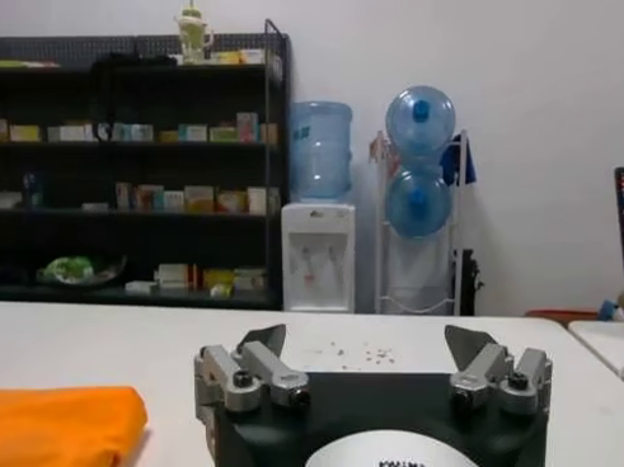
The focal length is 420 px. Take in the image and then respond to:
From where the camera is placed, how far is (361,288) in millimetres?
2047

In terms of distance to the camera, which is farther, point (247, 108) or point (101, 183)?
point (101, 183)

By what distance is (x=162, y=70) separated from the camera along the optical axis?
180.9 cm

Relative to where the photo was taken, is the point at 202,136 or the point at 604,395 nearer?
the point at 604,395

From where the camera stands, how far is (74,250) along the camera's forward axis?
2.227m

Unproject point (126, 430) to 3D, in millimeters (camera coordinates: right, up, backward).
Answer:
(-165, -176, -386)

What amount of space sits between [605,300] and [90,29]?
2697mm

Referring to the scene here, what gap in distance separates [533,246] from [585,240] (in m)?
0.235

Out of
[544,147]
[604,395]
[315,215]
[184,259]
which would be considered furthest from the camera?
[184,259]

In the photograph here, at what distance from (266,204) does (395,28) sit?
98.1 cm

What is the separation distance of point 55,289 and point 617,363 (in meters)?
2.165

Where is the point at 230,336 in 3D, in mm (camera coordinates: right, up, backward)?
(-117, -150, -620)

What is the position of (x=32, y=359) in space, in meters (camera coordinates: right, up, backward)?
(-0.358, -0.163, -0.567)

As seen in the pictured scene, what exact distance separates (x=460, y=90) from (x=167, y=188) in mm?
1469

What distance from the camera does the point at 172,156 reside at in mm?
2104

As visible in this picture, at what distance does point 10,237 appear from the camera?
2.269m

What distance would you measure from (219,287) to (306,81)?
102.4cm

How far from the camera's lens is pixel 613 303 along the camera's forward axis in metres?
1.837

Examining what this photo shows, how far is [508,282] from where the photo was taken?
192.7cm

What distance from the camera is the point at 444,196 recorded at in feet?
5.080

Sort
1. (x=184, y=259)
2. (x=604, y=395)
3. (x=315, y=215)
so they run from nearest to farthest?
(x=604, y=395), (x=315, y=215), (x=184, y=259)

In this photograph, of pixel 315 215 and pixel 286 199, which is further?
pixel 286 199

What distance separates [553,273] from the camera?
1886mm
